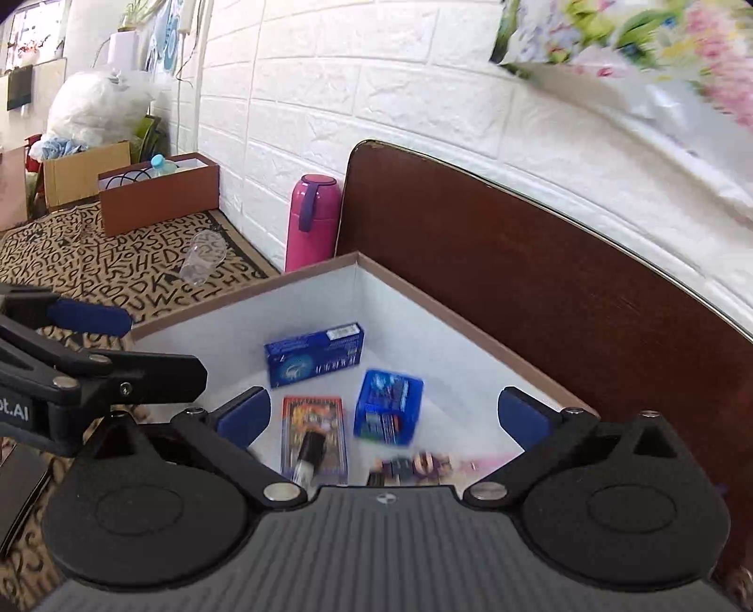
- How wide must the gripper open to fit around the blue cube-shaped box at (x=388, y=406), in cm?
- ~5.6 centimeters.
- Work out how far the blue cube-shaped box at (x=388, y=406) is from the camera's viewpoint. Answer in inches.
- ~12.0 inches.
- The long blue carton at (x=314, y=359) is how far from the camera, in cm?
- ~36.8 centimeters.
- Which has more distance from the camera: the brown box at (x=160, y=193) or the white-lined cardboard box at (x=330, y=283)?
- The brown box.
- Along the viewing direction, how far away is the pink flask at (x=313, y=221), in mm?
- ~398 millimeters.
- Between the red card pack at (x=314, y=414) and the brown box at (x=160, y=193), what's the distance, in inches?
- ~23.8 inches.
